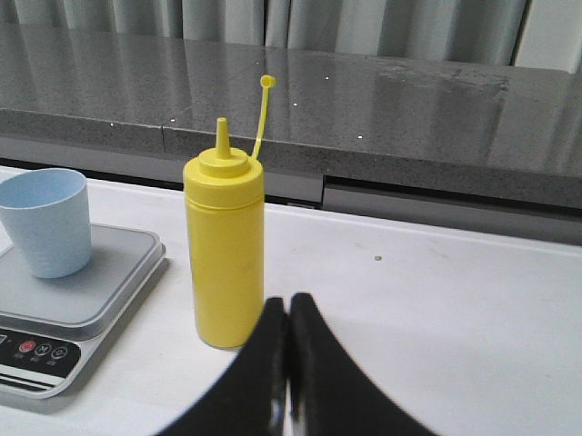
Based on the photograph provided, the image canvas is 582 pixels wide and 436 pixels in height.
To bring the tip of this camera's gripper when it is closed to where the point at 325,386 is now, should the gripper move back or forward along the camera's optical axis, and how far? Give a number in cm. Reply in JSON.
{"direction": "back", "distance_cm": 4.3}

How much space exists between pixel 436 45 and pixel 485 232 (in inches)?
25.17

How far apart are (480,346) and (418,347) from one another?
57mm

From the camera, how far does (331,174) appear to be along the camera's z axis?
580mm

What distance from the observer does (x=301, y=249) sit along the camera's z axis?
53.6cm

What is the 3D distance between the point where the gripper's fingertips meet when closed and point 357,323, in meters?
0.332

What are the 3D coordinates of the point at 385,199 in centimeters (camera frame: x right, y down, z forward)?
(12.9, -1.1, 59.7)

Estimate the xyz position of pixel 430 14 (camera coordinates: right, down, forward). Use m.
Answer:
(0.331, -0.451, 1.051)

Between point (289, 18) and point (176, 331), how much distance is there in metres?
0.899

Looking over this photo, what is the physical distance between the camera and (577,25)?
0.950 metres

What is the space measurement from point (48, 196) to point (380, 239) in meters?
0.370

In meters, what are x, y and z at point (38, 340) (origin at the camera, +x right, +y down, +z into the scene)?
(-0.205, 0.109, 0.370)

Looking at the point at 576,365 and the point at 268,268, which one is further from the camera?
the point at 268,268

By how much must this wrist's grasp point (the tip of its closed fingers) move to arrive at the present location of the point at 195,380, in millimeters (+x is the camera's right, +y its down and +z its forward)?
(-80, 110, 254)

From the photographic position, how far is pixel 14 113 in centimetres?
64.7

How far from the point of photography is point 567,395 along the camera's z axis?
368 millimetres

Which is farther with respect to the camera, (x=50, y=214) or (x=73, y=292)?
(x=73, y=292)

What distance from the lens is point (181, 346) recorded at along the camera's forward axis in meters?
0.399

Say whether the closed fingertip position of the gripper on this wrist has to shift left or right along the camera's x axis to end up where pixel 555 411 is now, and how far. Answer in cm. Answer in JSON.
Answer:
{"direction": "right", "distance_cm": 20.7}

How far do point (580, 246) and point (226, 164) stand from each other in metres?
0.471

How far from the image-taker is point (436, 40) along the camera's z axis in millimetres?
1059

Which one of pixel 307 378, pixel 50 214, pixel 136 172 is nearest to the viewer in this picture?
pixel 307 378

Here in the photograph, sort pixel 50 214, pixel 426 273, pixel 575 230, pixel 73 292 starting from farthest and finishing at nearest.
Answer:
pixel 575 230, pixel 426 273, pixel 73 292, pixel 50 214

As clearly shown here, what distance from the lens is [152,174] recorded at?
66.1 cm

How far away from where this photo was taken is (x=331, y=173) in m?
0.579

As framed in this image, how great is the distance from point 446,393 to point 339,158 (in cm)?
29.9

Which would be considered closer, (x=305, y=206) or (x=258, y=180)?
(x=258, y=180)
